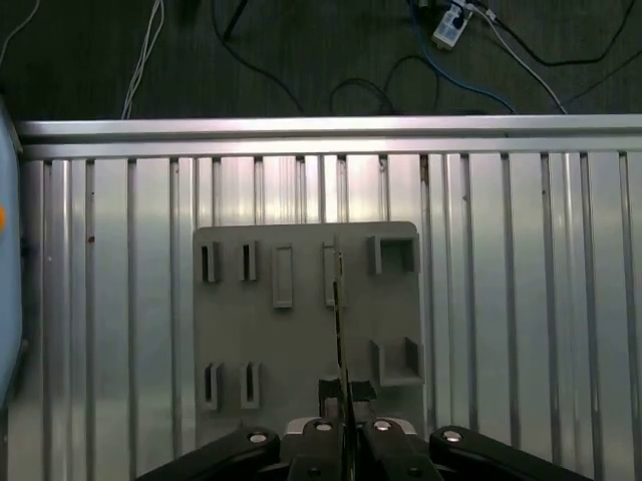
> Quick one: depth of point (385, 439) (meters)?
0.104
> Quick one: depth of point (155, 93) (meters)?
1.216
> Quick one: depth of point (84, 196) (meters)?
0.374
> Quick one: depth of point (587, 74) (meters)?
1.265
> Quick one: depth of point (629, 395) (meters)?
0.376
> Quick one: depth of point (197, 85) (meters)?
1.219
